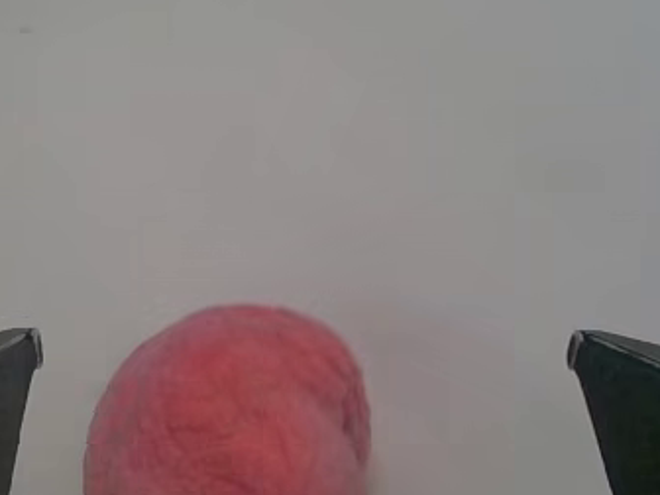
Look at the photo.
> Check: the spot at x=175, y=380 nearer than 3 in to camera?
no
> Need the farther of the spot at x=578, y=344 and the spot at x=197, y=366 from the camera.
the spot at x=197, y=366
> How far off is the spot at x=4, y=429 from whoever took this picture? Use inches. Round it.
around 3 in
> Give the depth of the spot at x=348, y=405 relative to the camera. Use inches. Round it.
around 6 in
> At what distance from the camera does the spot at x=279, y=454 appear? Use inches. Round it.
around 5 in
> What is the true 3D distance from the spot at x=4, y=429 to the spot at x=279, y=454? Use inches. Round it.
around 2 in
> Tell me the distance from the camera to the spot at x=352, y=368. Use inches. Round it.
around 6 in
